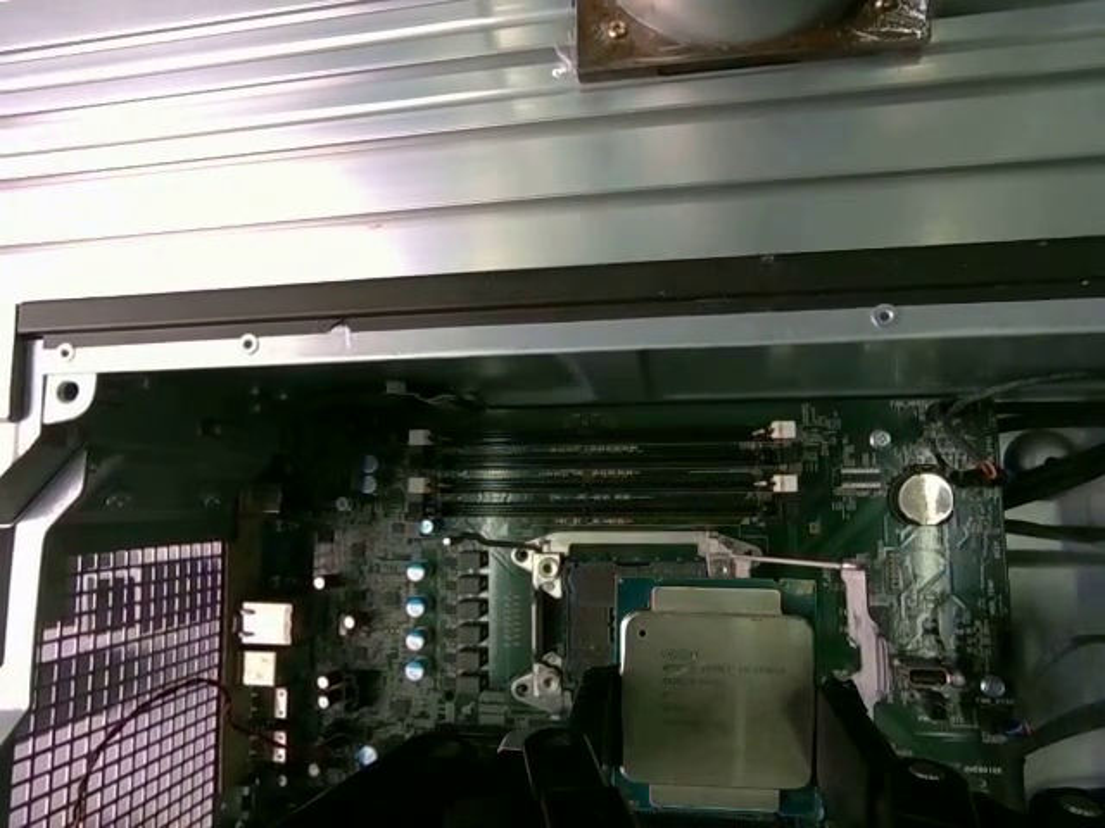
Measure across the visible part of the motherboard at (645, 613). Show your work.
Real size: about 29.7 cm
Endpoints: (249, 619), (1008, 608)
Size in pixels = sqrt((1008 - 249)^2 + (619 - 608)^2) = 759 px
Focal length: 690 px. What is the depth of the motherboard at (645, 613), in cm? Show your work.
Distance = focal length * real size / size in pixels = 690 * 29.7 / 759 = 27.0 cm
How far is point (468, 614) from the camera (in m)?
0.28
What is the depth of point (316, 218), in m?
0.34
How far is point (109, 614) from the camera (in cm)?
21.8
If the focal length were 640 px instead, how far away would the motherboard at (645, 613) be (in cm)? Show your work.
Distance = focal length * real size / size in pixels = 640 * 29.7 / 759 = 25.0 cm
